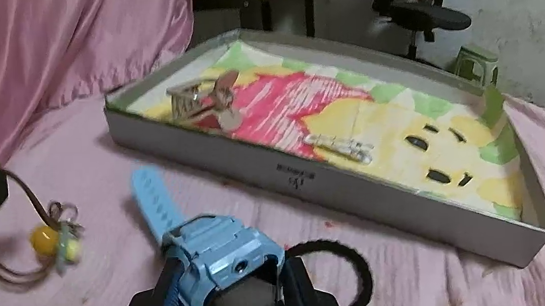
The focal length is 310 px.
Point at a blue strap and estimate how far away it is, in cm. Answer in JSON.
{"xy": [150, 194], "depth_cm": 17.0}
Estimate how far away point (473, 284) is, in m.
0.13
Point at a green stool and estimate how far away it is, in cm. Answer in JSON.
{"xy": [470, 55], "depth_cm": 126.4}
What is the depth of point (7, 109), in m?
0.50
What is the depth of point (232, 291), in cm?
10.1
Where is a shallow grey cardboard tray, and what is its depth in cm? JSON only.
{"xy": [490, 235], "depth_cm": 13.3}
